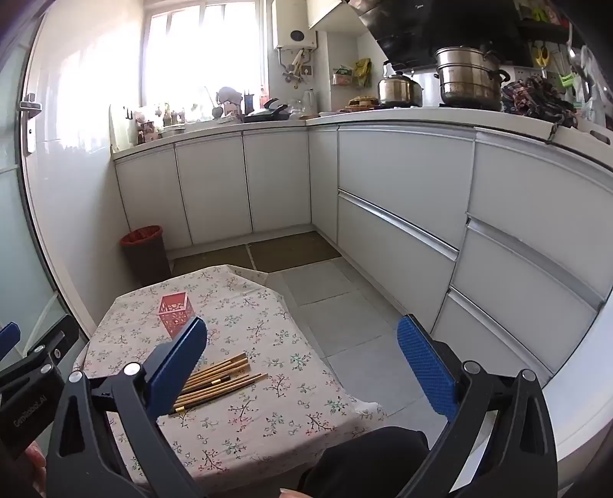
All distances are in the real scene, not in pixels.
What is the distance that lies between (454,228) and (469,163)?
0.596ft

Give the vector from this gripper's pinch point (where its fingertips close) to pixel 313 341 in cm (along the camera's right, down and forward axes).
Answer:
(4.0, 29.1, 70.8)

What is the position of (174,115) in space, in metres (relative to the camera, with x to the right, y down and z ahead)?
(-1.021, -1.103, 1.448)

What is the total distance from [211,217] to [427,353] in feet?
4.75

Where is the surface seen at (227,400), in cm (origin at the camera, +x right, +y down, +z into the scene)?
(-14.4, 28.5, 37.6)

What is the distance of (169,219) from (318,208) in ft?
3.05

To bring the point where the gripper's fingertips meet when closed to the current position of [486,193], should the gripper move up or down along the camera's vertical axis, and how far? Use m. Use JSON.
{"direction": "up", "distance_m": 0.175}

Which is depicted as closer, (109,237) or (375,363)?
(375,363)

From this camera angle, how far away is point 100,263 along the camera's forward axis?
78.9cm

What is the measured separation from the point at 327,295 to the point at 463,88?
1021 millimetres

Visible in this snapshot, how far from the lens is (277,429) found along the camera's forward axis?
327 mm

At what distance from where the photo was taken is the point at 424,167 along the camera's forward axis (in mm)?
589

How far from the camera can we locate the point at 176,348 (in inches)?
3.17

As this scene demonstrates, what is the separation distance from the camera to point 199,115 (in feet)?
5.05

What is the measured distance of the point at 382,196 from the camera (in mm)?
830

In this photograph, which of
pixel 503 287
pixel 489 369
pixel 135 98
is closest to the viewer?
pixel 503 287

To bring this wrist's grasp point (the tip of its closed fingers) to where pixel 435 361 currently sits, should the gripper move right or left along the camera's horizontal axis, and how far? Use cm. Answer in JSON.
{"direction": "right", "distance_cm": 5.0}

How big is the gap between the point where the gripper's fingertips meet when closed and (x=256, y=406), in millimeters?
357

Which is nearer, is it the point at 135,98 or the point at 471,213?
the point at 471,213

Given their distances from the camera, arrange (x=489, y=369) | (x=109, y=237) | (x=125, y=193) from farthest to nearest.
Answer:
1. (x=125, y=193)
2. (x=109, y=237)
3. (x=489, y=369)

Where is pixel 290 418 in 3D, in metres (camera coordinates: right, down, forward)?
(-0.021, 0.295, 0.347)

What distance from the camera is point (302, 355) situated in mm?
479

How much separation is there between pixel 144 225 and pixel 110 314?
2.712 feet

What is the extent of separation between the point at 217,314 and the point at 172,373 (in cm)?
56.9

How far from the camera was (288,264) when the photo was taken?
132.6 centimetres

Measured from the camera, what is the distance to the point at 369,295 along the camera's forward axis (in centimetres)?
104.8
